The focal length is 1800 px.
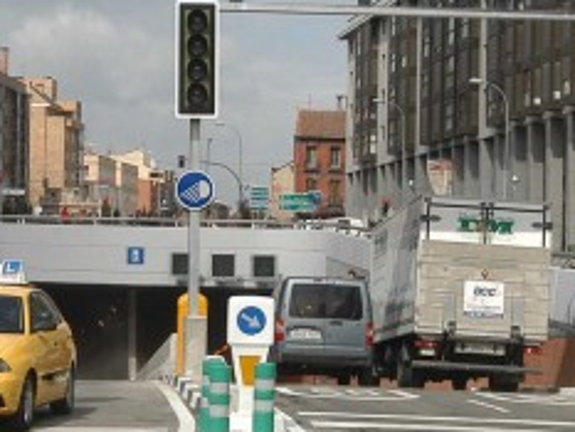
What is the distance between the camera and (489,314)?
31.6 metres

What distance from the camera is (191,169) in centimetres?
2526

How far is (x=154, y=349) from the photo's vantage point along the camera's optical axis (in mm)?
79191

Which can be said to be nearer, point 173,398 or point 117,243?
point 173,398

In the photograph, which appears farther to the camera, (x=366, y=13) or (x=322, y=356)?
(x=322, y=356)

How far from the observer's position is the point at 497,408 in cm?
2270

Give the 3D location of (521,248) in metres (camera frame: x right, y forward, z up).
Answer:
(4.11, 31.72, -0.56)

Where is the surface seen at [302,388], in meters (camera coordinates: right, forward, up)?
(0.22, 26.71, -2.55)

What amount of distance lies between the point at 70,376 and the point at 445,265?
41.9ft

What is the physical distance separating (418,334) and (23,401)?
584 inches

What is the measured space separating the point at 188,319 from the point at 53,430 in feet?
25.5

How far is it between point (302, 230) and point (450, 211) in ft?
132

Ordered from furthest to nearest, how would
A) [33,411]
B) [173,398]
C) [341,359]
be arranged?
[341,359] → [173,398] → [33,411]

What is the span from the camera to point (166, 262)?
6937cm

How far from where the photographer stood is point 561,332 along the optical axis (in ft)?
122

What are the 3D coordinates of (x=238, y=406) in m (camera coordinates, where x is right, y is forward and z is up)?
(-0.48, 17.62, -1.85)

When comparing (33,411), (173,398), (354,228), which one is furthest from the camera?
(354,228)

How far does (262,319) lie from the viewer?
1737 cm

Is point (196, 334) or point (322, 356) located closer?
point (196, 334)

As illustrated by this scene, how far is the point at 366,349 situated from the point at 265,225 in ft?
137

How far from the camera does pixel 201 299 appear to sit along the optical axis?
88.5ft

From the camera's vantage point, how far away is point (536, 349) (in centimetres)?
3203

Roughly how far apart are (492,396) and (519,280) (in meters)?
5.62
